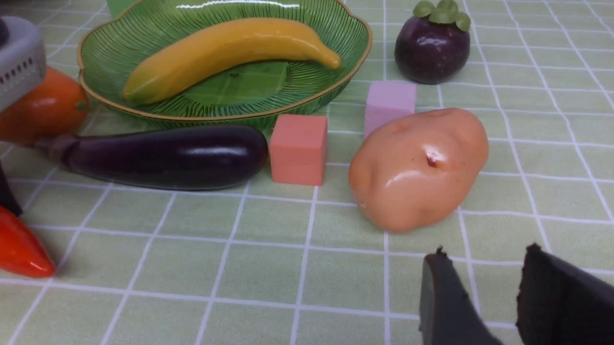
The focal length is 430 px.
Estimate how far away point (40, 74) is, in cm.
19.0
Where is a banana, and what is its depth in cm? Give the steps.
Location: (237, 42)
Edge pixels: (131, 73), (319, 38)
Size in the image = sqrt((319 - 131)**2 + (73 - 38)**2) = 191 px
True size ~ 15.7 cm
Distance from the camera = focal length * true size / size in the image = 430 * 15.7 / 191 = 35.3 cm
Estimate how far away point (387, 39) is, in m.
0.444
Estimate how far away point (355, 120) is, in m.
0.346
